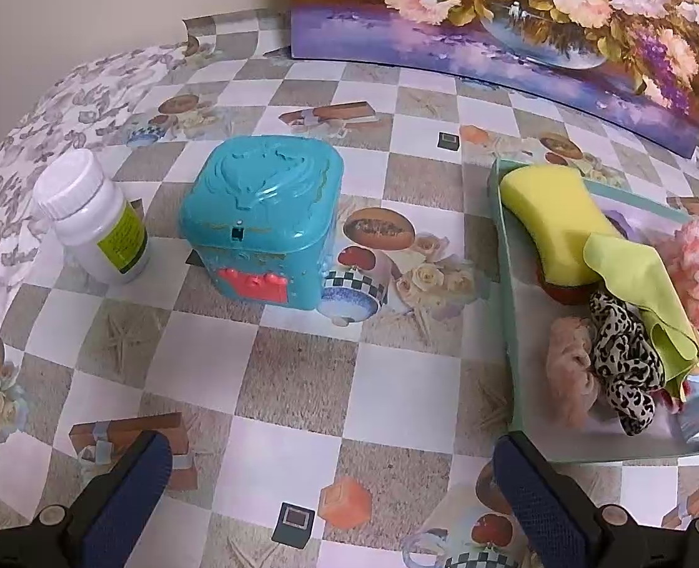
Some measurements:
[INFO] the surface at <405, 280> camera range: 264 millimeters
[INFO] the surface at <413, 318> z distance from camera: 250 millimeters
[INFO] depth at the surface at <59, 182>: 181 millimeters
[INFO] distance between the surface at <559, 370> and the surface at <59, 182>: 317 millimeters
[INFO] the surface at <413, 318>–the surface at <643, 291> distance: 166 millimeters
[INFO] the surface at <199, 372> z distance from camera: 227 millimeters
